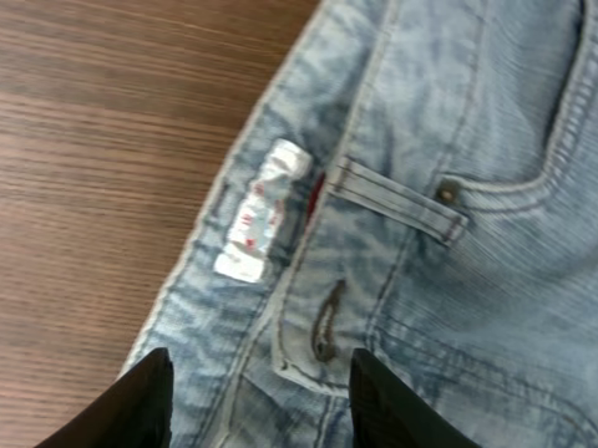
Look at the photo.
What's the camera depth reading for the point at (46, 411)?
Answer:
137 millimeters.
Tell me the distance between the camera and the point at (525, 141).
Answer:
183 millimeters.
Tell me how far into the scene the point at (116, 316) sits, measured from the camera.
Answer:
142 millimeters.
